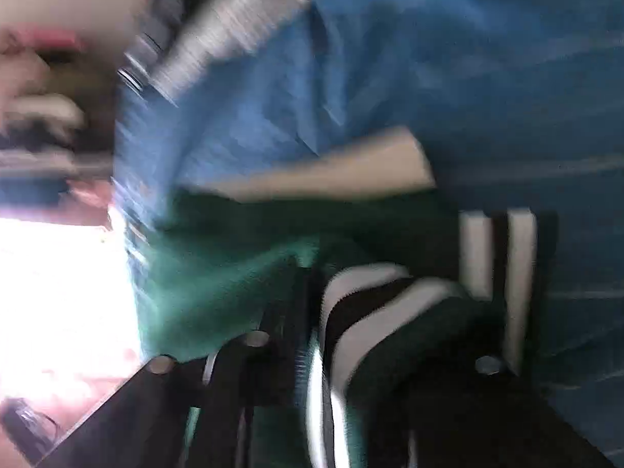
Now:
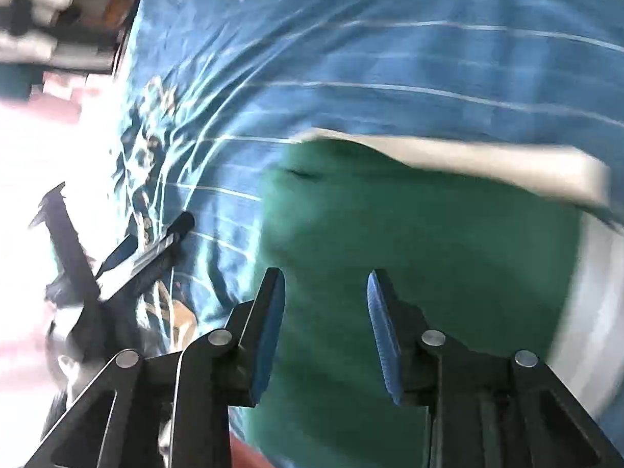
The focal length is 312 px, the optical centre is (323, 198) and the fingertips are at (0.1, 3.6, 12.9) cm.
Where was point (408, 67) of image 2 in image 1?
[258, 113]
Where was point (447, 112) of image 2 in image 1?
[285, 143]
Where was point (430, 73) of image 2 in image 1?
[271, 111]
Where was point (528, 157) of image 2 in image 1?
[345, 162]
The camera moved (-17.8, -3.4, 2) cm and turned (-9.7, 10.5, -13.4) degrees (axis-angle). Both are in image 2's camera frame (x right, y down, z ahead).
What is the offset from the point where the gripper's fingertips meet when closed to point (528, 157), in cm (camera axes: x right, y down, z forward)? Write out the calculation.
Same point in image 1: (345, 162)
Lens distortion: too large to triangulate
Depth ≈ 19.8 cm
Right of the camera ≈ 15.5 cm
Down from the camera ≈ -3.0 cm
From the fingertips = (right, down, depth) - fingertips = (15.5, -3.0, 19.8) - (0.1, 3.6, 12.9) = (15.4, -6.6, 6.9) cm
Between the fingers? no
